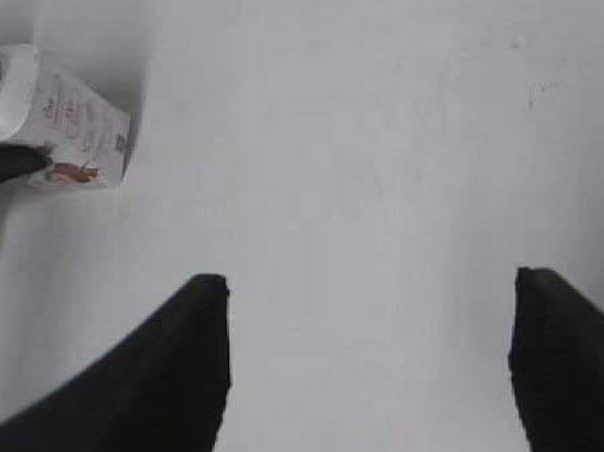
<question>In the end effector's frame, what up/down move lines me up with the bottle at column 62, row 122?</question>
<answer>down: 46 millimeters</answer>
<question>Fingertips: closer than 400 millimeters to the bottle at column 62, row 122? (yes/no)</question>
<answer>yes</answer>
